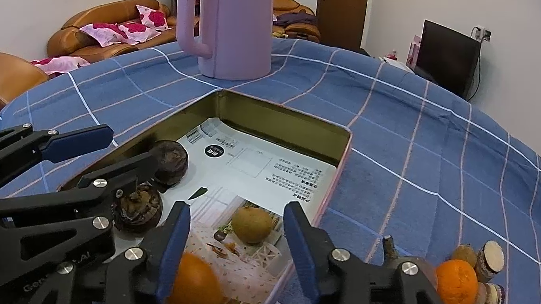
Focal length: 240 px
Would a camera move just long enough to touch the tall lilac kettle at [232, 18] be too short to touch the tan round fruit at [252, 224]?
no

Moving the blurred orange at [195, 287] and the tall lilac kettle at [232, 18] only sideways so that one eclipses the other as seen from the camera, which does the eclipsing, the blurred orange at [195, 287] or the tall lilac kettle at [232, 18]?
the blurred orange

